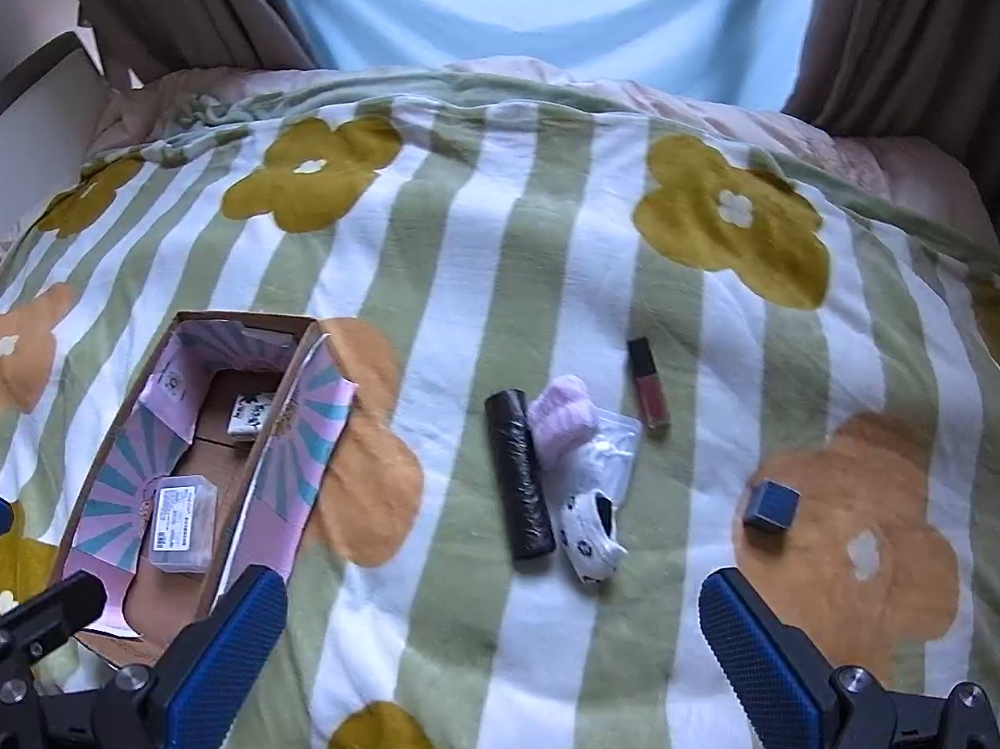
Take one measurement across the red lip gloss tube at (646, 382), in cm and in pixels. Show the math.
Real size: about 9.5 cm
Opposite edges: (637, 337), (658, 437)
Size in pixels = sqrt((658 - 637)^2 + (437 - 337)^2) = 102 px
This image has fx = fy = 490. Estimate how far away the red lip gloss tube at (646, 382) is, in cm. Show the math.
Distance from the camera = focal length * real size / size in pixels = 490 * 9.5 / 102 = 45.6 cm
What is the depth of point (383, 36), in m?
0.813
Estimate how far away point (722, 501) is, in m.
0.406
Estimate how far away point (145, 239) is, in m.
0.568
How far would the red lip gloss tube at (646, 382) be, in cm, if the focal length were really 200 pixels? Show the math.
Distance from the camera = focal length * real size / size in pixels = 200 * 9.5 / 102 = 18.6 cm
